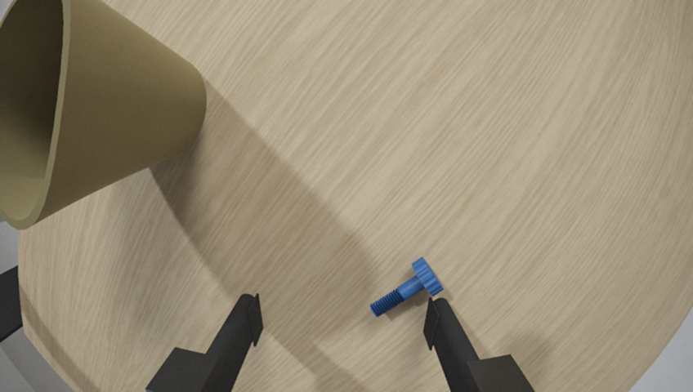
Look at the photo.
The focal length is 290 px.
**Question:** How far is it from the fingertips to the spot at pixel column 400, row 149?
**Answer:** approximately 8.6 cm

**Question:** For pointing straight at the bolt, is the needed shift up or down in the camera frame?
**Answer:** up

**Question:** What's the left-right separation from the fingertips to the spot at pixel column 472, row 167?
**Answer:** right: 6.1 cm

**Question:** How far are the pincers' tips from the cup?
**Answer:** approximately 13.3 cm

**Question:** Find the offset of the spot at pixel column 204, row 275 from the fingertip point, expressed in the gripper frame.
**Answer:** left: 7.7 cm; up: 1.4 cm; forward: 0.9 cm

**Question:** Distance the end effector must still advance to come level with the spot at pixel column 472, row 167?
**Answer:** approximately 0.7 cm

